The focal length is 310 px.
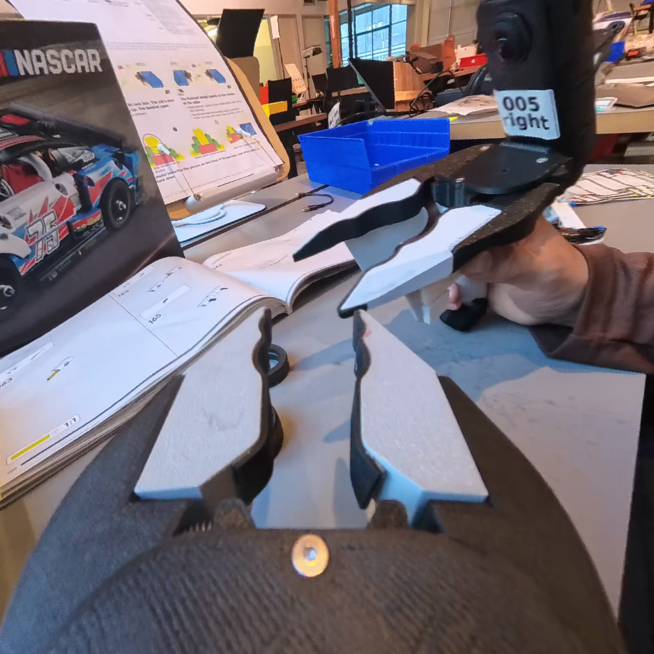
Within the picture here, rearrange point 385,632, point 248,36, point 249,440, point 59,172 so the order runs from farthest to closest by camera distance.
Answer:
1. point 248,36
2. point 59,172
3. point 249,440
4. point 385,632

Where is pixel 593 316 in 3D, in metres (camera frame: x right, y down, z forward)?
(0.185, -0.006, 0.223)

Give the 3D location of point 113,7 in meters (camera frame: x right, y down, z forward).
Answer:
(-0.337, -0.500, 0.494)

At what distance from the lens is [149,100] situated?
481 mm

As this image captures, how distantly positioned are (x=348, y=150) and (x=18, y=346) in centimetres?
61.6

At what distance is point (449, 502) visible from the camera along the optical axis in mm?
61

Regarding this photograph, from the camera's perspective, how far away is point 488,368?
0.238 metres

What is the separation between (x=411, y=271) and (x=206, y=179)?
48.0 centimetres

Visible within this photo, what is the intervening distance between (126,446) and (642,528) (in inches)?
10.65

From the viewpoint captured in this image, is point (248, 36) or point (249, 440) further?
point (248, 36)

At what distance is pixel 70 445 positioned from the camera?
20.4 centimetres

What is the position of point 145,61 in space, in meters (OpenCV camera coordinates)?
(-0.286, -0.413, 0.490)

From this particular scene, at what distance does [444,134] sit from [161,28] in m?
0.549

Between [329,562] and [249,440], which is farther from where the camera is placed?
[249,440]

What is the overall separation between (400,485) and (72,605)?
2.33 inches

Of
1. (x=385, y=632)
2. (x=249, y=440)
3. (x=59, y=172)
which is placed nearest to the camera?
(x=385, y=632)

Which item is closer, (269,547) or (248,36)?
(269,547)

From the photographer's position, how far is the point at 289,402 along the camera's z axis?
0.231 meters

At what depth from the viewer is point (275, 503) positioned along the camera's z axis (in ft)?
0.561

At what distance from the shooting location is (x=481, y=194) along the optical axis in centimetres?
19.5

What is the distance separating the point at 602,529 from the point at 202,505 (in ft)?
0.623

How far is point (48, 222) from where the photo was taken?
0.320 metres

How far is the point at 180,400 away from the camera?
82mm
